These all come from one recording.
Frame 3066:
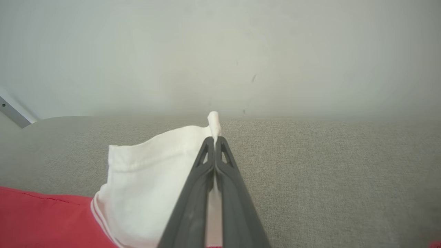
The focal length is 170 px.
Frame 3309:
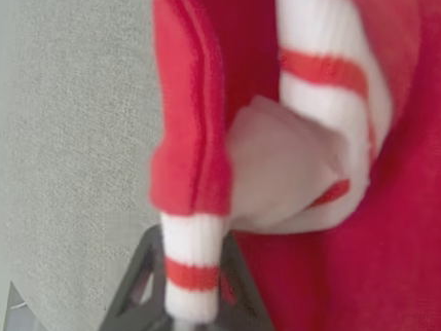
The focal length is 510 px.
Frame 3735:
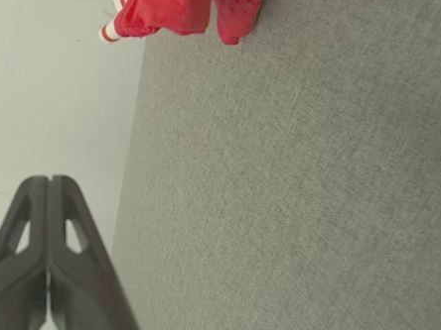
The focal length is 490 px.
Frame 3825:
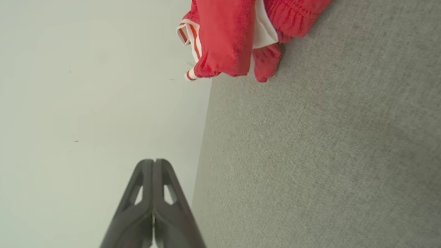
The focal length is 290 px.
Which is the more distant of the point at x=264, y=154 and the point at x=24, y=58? point at x=24, y=58
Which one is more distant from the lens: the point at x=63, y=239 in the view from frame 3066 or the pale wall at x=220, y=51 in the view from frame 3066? pale wall at x=220, y=51 in the view from frame 3066
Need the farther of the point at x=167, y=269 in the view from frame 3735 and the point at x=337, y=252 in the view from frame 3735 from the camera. point at x=167, y=269 in the view from frame 3735
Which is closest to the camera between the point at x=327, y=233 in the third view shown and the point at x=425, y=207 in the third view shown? point at x=425, y=207 in the third view shown
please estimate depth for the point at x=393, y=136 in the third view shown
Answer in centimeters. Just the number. 16.7
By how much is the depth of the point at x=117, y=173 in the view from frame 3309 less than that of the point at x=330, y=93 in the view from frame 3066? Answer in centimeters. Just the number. 5.3
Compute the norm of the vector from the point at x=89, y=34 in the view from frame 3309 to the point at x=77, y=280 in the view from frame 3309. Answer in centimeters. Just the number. 15.4
